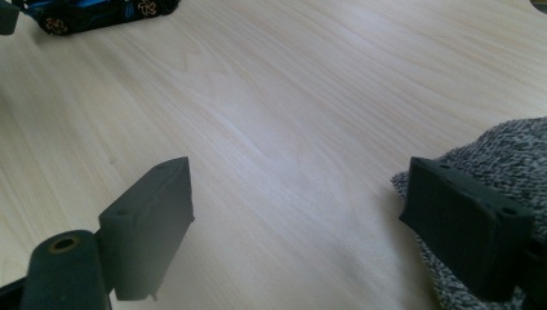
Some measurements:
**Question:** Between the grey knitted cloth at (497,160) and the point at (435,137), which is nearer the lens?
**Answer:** The grey knitted cloth at (497,160).

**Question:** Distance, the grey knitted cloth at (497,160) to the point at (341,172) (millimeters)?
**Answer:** Roughly 80mm.

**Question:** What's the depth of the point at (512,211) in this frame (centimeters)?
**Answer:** Roughly 6cm.

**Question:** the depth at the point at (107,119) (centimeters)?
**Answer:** Roughly 22cm.

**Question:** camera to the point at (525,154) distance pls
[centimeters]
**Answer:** Roughly 12cm.

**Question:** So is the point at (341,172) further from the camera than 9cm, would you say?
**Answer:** Yep.

